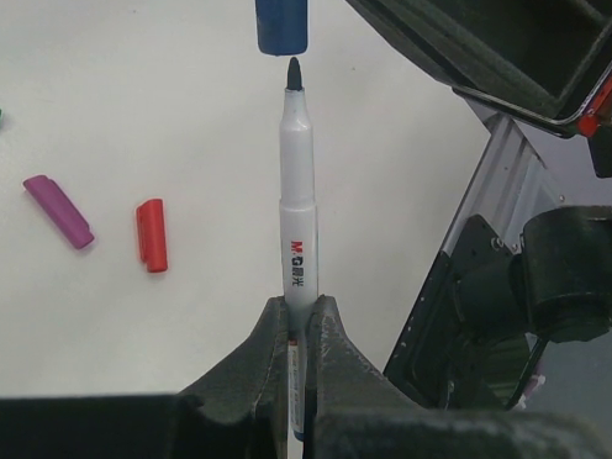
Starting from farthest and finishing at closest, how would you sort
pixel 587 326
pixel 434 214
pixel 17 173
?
pixel 434 214 > pixel 587 326 > pixel 17 173

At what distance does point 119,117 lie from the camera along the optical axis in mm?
292

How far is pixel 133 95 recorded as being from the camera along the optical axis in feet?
0.993

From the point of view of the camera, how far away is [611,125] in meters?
0.114

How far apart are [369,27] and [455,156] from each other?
16.1cm

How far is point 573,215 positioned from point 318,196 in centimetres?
18.1

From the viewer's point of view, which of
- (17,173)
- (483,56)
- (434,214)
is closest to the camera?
(483,56)

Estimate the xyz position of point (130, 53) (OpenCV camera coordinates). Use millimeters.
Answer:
(-112, -112, 311)

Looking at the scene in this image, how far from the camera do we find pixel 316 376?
0.280ft

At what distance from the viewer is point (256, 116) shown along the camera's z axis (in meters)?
0.357

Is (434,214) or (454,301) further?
(434,214)

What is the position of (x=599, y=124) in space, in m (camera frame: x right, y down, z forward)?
(0.074, -0.027, 0.116)

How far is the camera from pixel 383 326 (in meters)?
0.362

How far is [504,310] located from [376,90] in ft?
0.766

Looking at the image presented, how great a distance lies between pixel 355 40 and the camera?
0.465 metres

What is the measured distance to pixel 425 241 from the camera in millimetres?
426

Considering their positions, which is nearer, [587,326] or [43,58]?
[43,58]

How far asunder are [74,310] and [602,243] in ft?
1.048

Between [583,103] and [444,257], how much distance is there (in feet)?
1.077

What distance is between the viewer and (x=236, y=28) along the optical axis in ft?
1.226

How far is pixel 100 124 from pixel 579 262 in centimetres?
31.2

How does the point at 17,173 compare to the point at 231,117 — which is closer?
the point at 17,173

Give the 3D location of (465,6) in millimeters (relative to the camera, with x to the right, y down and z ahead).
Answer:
(36, -50, 106)
